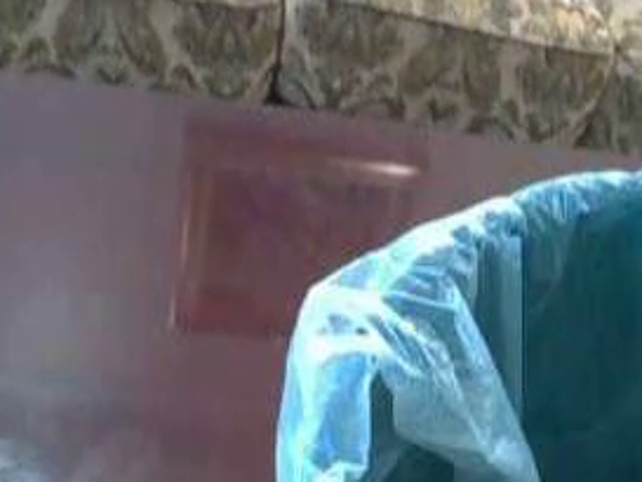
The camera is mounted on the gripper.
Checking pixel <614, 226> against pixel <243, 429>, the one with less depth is pixel <614, 226>.
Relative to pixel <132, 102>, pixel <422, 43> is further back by 418 mm.
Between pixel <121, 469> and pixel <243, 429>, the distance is 92 mm.
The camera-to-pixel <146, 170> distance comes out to 731 mm.
